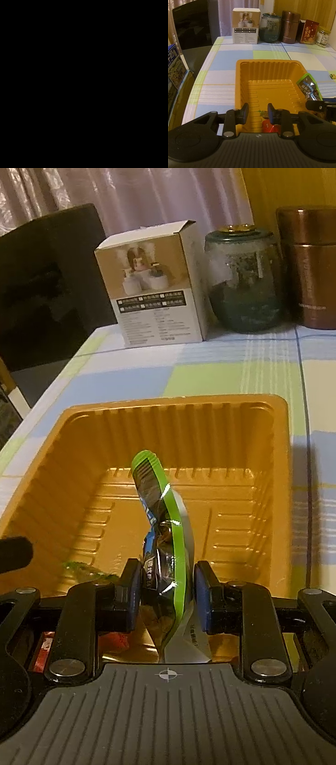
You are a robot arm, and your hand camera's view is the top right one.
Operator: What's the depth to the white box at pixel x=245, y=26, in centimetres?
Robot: 43.6 cm
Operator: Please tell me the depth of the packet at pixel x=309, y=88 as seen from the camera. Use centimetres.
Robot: 17.3 cm
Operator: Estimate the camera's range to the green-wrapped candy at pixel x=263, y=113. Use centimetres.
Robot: 25.1 cm
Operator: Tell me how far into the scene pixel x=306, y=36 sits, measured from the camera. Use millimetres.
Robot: 515 mm
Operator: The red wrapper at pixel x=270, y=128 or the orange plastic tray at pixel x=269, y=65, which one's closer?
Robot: the red wrapper
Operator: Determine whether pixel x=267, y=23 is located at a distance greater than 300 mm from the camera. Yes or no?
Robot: yes
